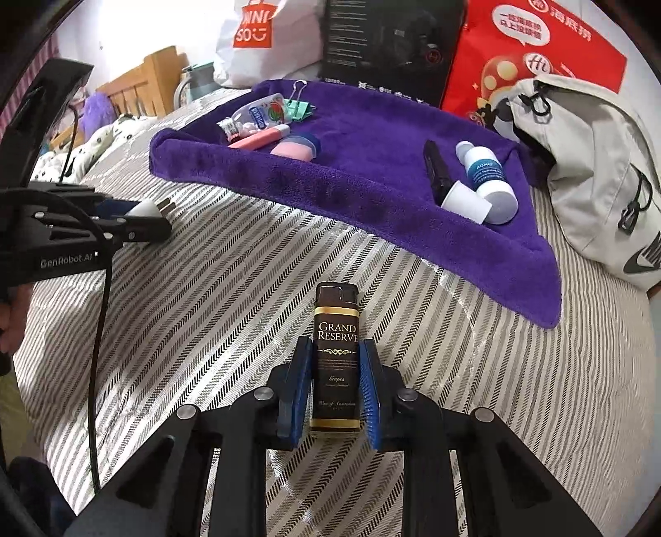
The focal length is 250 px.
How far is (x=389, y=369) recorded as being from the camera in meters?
0.10

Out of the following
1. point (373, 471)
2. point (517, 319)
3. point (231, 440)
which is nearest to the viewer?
point (231, 440)

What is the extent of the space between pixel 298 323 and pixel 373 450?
0.08 meters

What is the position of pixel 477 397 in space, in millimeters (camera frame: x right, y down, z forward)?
(78, 64, 113)

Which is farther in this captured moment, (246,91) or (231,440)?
(246,91)

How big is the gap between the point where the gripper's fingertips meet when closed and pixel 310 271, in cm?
5.0

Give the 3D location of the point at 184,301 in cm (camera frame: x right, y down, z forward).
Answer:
(-9.3, 1.2, 13.6)

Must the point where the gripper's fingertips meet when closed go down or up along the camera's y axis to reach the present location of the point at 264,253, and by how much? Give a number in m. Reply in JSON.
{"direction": "up", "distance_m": 0.054}

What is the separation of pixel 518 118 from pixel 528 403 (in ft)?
0.93

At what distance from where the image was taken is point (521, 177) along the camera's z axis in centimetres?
17.6

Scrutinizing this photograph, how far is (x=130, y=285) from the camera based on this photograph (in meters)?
0.14

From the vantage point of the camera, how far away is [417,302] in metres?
0.14

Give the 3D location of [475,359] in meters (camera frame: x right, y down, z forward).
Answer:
(0.080, 0.045, 0.125)

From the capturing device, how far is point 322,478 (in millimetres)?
91

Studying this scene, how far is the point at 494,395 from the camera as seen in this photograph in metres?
0.11

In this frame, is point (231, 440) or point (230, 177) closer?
point (231, 440)

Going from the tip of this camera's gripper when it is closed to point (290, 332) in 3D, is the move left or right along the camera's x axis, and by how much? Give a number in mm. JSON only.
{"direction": "left", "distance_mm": 25}

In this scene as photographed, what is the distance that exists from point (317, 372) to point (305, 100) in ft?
1.09

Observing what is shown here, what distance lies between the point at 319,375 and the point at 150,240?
15.1 cm

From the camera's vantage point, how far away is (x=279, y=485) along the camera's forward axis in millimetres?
88

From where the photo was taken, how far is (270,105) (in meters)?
0.22

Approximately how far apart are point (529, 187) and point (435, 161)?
0.16 m

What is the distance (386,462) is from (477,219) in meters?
0.16

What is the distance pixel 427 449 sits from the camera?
0.05 m

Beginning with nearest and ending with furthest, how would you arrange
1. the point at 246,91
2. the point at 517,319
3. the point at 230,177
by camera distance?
the point at 517,319, the point at 230,177, the point at 246,91

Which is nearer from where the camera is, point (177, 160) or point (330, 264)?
point (330, 264)

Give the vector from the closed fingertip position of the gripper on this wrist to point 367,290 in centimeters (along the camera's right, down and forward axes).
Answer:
(1.7, -3.1, 1.7)
